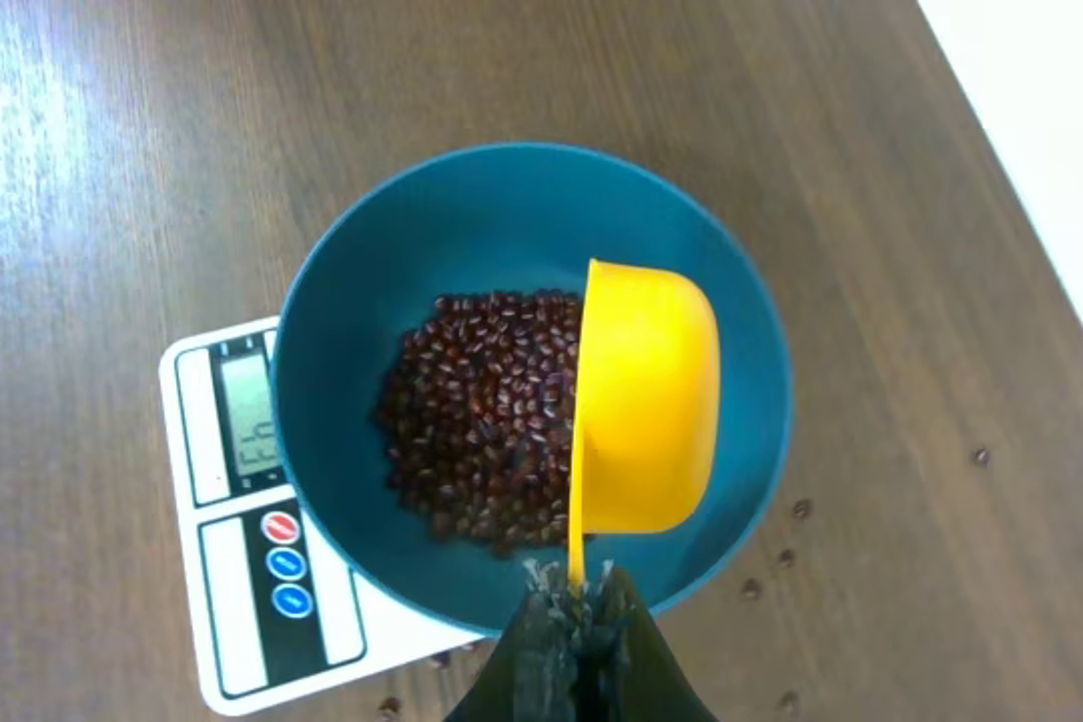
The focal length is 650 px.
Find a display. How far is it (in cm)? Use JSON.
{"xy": [243, 370], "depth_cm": 27.6}
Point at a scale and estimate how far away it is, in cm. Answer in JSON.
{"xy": [301, 628], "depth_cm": 24.9}
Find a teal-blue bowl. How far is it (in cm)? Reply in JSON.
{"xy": [498, 217], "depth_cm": 25.9}
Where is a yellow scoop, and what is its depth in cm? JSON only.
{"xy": [666, 384], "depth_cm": 12.8}
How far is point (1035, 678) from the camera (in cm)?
31.6
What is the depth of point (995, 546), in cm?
33.4
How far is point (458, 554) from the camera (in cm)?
24.1
